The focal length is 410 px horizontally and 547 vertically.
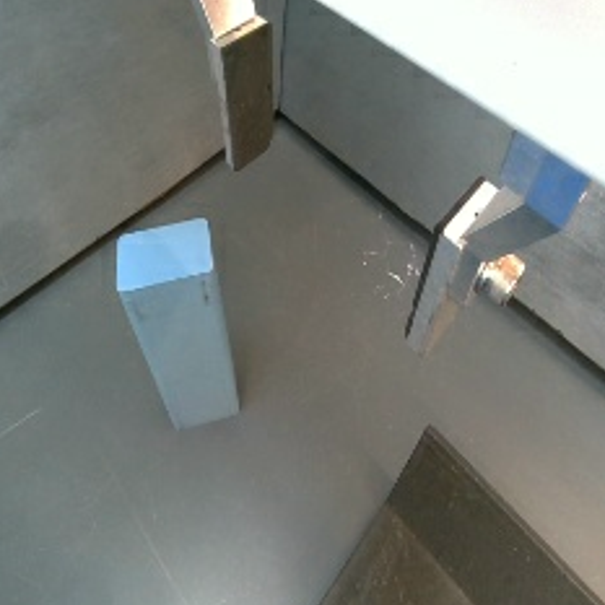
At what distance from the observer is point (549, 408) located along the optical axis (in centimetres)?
25.5

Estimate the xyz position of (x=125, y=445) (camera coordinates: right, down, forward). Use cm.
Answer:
(-10.6, 6.4, 24.1)

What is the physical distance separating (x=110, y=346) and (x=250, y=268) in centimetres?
10.6

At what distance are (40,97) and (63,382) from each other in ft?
0.51

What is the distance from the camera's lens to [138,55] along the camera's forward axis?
32.3 centimetres

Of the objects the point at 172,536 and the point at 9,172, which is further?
the point at 9,172

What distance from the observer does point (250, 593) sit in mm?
204

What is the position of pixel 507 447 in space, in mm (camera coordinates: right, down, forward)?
(123, 66, 242)

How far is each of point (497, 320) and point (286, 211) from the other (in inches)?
6.78

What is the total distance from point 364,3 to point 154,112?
0.966 ft

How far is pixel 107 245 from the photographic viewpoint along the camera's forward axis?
31.8 centimetres

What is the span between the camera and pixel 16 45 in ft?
0.92

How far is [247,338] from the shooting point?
27.8cm

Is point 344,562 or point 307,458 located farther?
point 307,458

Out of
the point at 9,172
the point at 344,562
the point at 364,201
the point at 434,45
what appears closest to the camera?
the point at 434,45

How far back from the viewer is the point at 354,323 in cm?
28.5

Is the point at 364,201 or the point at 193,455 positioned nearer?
the point at 193,455

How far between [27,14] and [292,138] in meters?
0.21

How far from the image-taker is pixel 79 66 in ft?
0.98

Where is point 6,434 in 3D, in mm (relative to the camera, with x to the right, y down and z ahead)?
(-180, 60, 243)

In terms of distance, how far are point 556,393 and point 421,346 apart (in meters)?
0.18

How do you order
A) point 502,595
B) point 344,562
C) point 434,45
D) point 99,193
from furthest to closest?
point 99,193
point 344,562
point 502,595
point 434,45

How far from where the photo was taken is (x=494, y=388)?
26.2 centimetres
